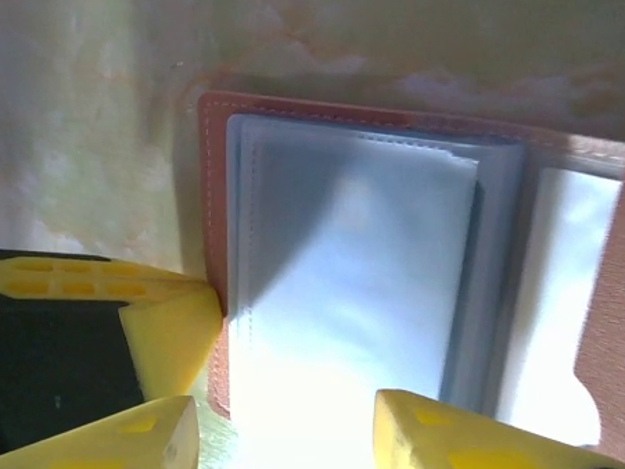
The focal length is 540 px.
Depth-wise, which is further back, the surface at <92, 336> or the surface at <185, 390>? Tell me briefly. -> Farther: the surface at <185, 390>
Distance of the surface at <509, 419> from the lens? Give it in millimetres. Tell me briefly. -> That's 123 mm.
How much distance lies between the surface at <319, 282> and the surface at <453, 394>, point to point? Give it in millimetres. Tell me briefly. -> Straight line: 37 mm.
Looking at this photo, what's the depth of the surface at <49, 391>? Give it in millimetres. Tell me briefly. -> It's 120 mm away.
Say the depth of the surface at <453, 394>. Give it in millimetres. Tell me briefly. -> I'd say 115 mm.
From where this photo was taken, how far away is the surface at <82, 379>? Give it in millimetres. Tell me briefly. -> Around 123 mm.
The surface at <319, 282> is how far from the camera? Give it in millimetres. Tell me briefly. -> Roughly 126 mm.
